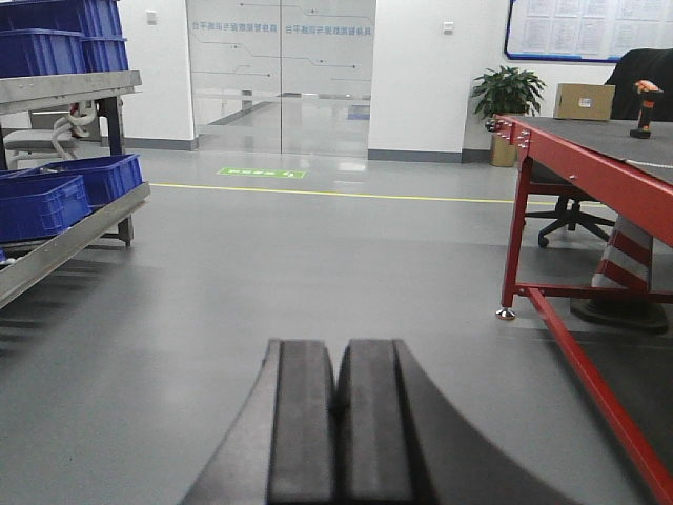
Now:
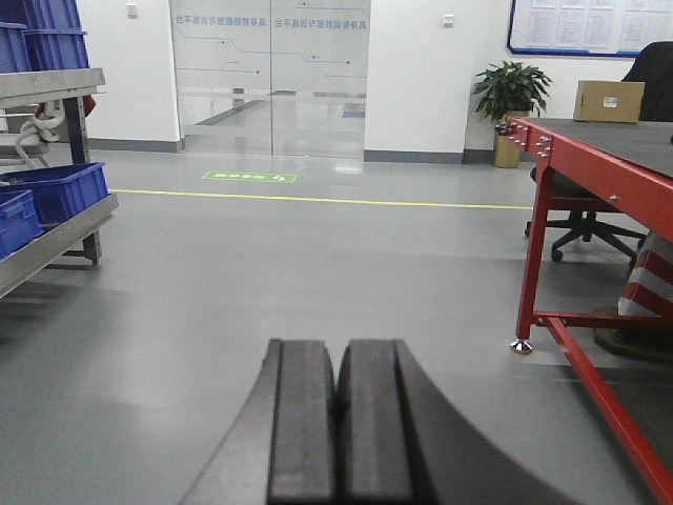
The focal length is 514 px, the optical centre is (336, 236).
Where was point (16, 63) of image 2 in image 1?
[75, 66]
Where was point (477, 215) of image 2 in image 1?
[473, 208]
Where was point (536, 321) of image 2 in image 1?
[518, 291]
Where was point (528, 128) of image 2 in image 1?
[512, 125]
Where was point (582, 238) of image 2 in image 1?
[567, 227]
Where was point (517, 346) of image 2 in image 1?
[502, 314]
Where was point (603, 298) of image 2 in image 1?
[583, 278]
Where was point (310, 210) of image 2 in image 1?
[318, 203]
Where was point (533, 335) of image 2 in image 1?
[516, 304]
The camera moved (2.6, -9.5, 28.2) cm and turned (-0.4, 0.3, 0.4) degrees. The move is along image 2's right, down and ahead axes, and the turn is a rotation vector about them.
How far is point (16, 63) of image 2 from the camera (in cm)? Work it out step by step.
Same point in image 1: (75, 66)
Lens distortion: small
With the camera's turn undone = (75, 66) rotated by (0.4, -0.3, -0.4) degrees = (70, 63)
Shift in x = 70 − 16 = 54 px
Pixels from centre = 70 − 336 = -266 px
Depth = (focal length × move right − pixels from centre × move ahead) / shift = (514 × 2.6 − (-266) × 28.2) / 54 = (1336.4 − (-7501.2)) / 54 = 8837.6 / 54 = 163.7 cm
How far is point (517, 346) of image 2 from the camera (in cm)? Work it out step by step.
Same point in image 1: (502, 314)
Lens distortion: small
With the camera's turn undone = (502, 314) rotated by (0.4, -0.3, -0.4) degrees = (499, 309)
Shift in y = 309 − 346 = -37 px
Pixels from centre = 309 − 236 = 73 px
Depth = (focal length × move down − pixels from centre × move ahead) / shift = (514 × (-9.5) − 73 × 28.2) / (-37) = (-4883 − 2058.6) / (-37) = -6941.6 / (-37) = 187.6 cm
